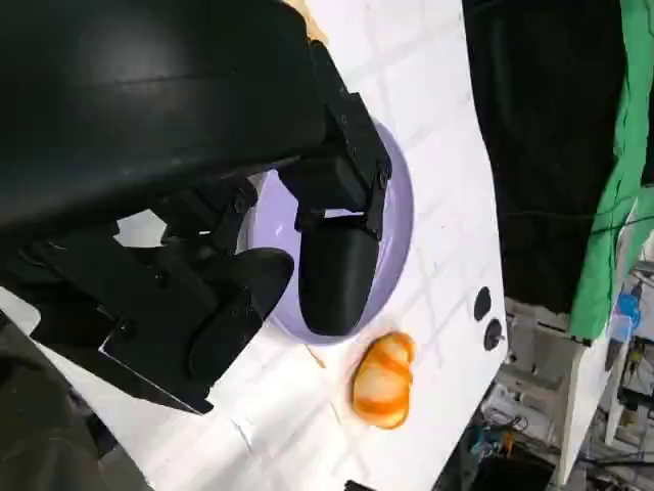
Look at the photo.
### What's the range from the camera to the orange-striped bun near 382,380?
40.4 centimetres

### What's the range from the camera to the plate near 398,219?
40.5 centimetres

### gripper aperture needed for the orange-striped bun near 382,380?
6.3 centimetres

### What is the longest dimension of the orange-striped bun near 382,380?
9.5 centimetres

